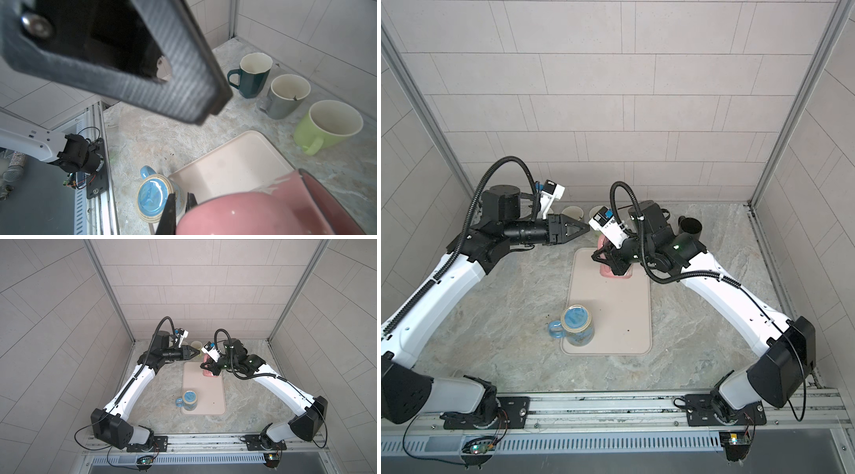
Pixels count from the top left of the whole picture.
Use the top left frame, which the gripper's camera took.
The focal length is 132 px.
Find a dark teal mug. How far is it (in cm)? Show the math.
Position in the image: (252, 81)
Edge pixels: (240, 62), (264, 84)
Apparent span = √((264 - 240)² + (84 - 62)²) = 33 px
Physical span ≈ 9.5 cm
Distance from the camera = focal length × physical span / apparent span = 132 × 9.5 / 33 = 38.0 cm
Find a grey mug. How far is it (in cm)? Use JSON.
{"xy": [286, 101], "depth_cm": 32.0}
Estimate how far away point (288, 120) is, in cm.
39.1
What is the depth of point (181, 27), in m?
0.04
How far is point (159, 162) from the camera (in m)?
0.42
